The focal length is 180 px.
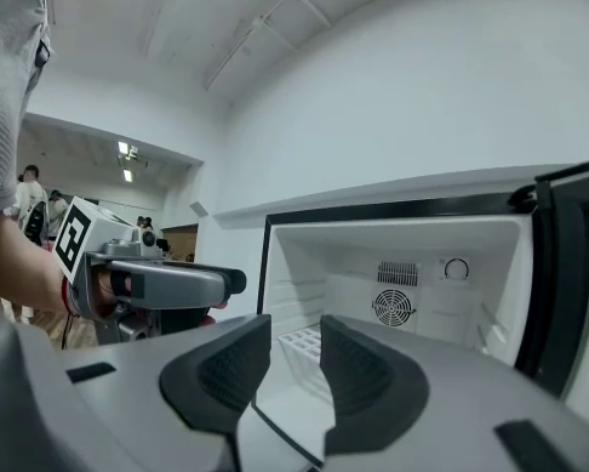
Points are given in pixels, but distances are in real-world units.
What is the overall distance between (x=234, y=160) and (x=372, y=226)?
190.2 centimetres

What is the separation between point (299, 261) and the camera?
410 mm

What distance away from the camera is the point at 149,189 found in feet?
15.686

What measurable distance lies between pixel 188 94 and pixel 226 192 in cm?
148.2

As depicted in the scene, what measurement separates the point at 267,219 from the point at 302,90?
4.396 feet

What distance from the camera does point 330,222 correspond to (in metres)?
0.266

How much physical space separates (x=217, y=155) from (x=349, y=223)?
2.359m

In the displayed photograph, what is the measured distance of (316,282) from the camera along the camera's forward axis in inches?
17.89

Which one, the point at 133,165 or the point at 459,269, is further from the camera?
the point at 133,165

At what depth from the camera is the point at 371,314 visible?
401 mm

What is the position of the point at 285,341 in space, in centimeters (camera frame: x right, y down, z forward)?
(-1.8, 22.1, 35.7)

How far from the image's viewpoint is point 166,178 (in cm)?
465.8

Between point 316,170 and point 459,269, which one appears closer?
point 459,269

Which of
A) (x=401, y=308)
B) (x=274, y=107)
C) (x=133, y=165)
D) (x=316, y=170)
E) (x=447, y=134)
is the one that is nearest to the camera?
(x=401, y=308)

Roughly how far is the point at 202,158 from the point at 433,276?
2389 mm

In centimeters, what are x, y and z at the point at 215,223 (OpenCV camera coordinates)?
(-93.2, -13.8, 205.0)

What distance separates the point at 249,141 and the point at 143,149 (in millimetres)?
1345

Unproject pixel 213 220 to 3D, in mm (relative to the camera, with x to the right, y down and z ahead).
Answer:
(-948, -181, 2047)

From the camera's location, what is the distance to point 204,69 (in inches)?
69.57

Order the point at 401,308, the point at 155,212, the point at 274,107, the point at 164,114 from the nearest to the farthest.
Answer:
1. the point at 401,308
2. the point at 274,107
3. the point at 164,114
4. the point at 155,212

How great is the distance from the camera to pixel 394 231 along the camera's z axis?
0.741ft

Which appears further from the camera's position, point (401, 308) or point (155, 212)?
point (155, 212)

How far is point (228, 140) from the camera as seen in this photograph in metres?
2.030
